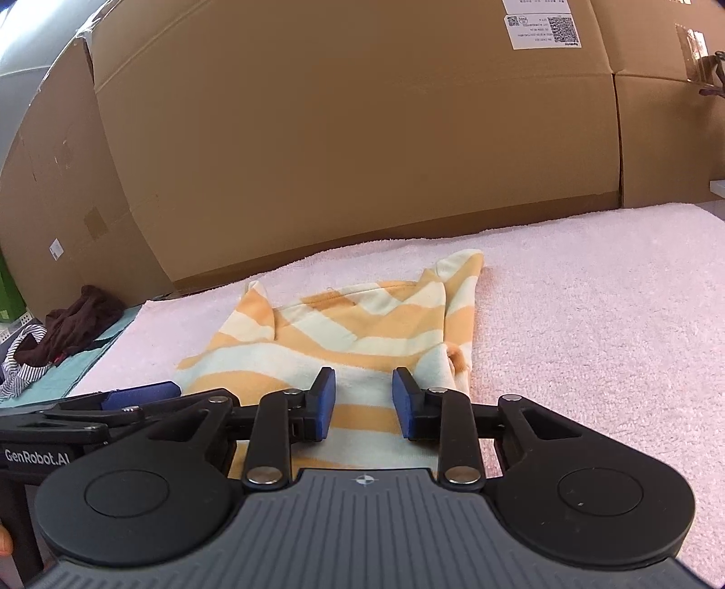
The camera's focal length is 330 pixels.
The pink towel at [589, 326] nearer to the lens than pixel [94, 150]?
yes
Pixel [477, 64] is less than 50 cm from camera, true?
yes
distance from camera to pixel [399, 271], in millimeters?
310
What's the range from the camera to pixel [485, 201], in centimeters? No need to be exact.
35
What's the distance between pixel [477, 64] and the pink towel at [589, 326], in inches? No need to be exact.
10
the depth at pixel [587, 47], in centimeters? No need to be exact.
22
